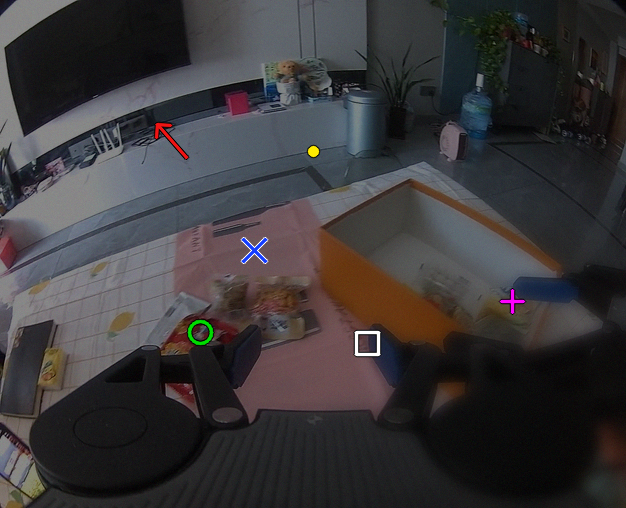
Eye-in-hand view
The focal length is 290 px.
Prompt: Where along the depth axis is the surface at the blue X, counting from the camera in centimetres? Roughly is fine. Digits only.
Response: 52

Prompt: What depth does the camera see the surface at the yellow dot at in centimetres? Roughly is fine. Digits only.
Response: 180

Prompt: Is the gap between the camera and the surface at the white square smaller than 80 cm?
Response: yes

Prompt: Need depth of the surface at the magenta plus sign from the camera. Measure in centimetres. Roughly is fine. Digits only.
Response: 34

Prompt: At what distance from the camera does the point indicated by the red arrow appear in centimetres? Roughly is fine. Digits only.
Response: 154

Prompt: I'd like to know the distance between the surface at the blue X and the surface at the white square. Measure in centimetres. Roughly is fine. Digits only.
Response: 26

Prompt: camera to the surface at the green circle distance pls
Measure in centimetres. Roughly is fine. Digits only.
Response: 37

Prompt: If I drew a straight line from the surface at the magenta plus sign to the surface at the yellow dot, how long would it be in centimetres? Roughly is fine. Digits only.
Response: 168

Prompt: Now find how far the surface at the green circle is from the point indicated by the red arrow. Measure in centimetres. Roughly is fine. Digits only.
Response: 175

